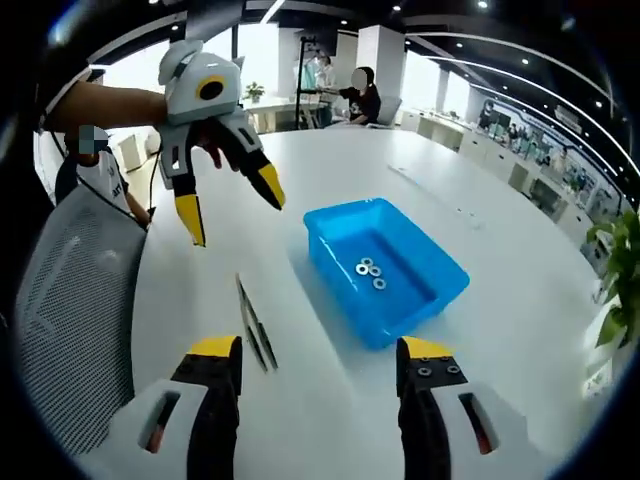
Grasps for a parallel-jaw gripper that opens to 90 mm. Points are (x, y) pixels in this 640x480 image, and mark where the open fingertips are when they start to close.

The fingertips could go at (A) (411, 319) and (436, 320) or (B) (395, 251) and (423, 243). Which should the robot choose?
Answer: B

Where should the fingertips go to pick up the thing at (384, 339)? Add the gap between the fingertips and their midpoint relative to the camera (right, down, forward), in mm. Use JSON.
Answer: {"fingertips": [[318, 293], [356, 280]], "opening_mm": 43, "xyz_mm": [16, 43, 209]}

